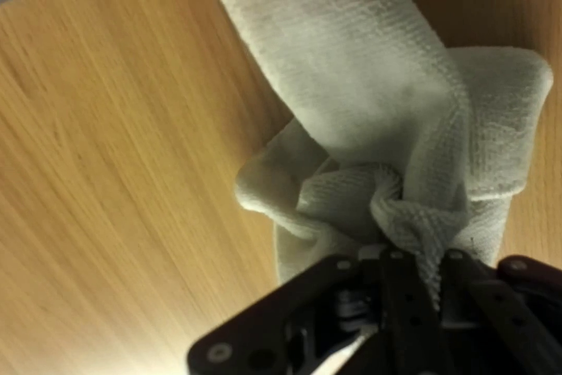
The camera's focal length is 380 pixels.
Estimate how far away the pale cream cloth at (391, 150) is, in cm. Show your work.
Real size: about 11.5 cm
Endpoints: (265, 150), (532, 150)
Size in pixels = 532 - 265 = 267 px
Depth = focal length * real size / size in pixels = 380 * 11.5 / 267 = 16.4 cm
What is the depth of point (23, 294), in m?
0.26
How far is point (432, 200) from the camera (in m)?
0.14
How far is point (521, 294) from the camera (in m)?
0.11
